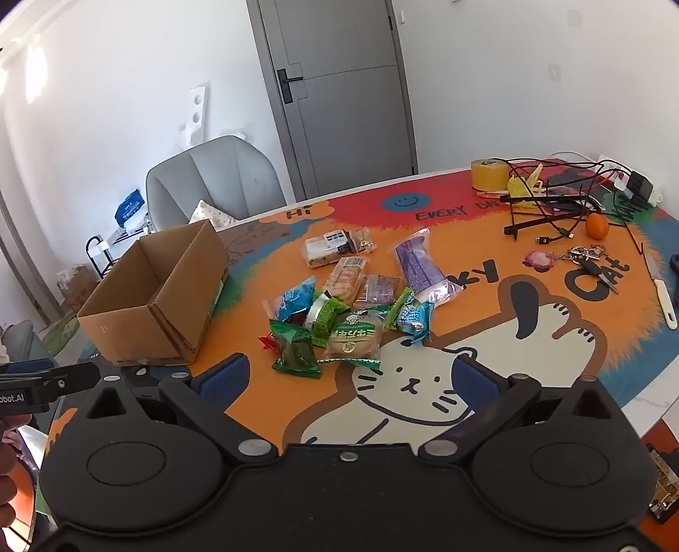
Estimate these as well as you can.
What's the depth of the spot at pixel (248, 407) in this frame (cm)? About 28.3 cm from the camera.
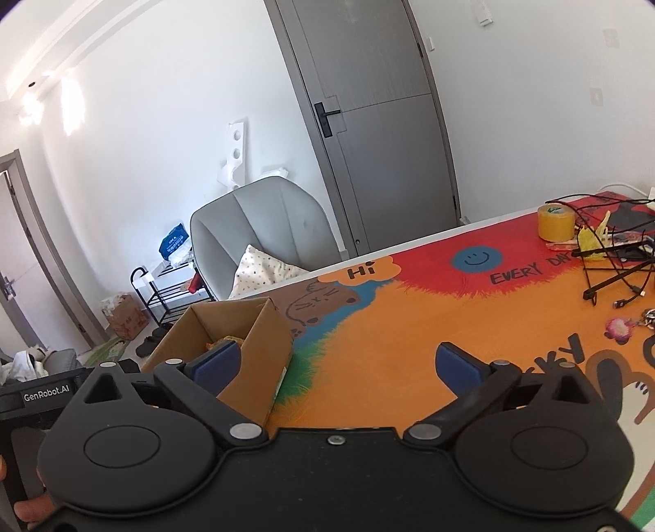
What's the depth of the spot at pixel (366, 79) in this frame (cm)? About 162.0 cm from the camera.
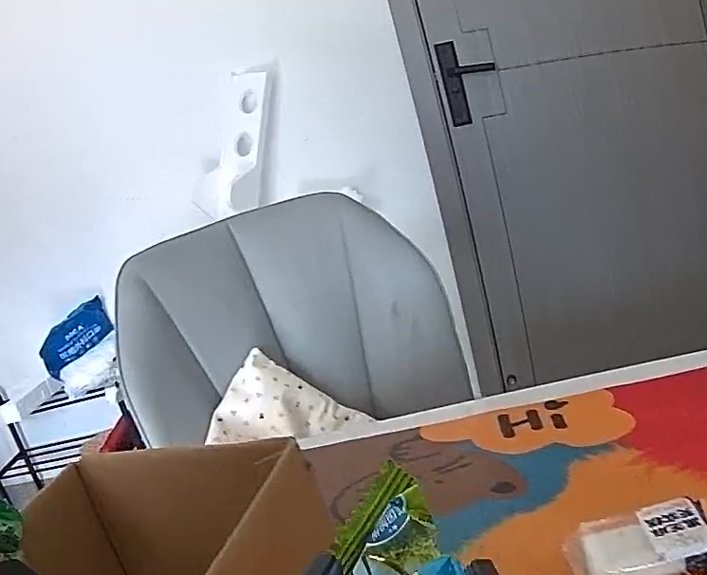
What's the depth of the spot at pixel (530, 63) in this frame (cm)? About 179.8 cm from the camera.
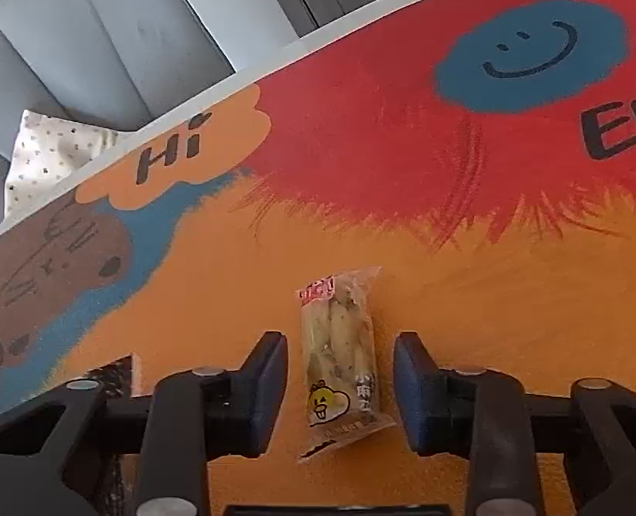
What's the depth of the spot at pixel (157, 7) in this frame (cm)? About 71.7 cm from the camera.
